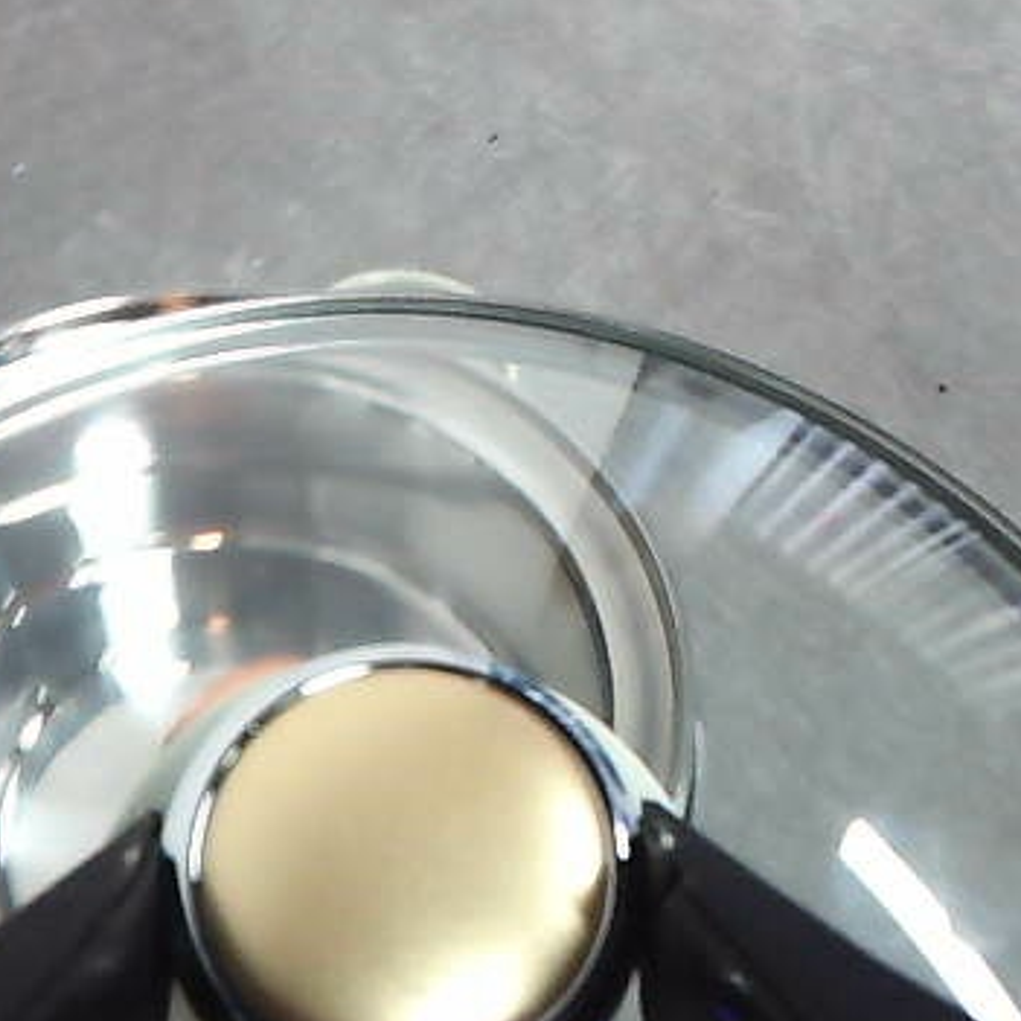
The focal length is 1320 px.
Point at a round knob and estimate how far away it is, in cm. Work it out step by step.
Pixel: (397, 877)
Edges: (169, 803), (633, 958)
Apparent size = √((633 − 169)² + (958 − 803)²) = 489 px
True size ≈ 4.2 cm
Distance from the camera = focal length × true size ÷ apparent size = 1320 × 4.2 ÷ 489 = 11.3 cm
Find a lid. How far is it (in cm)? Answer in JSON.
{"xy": [847, 728], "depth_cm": 46.7}
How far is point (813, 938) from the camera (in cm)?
10.0
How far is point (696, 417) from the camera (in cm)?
21.1
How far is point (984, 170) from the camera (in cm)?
64.1
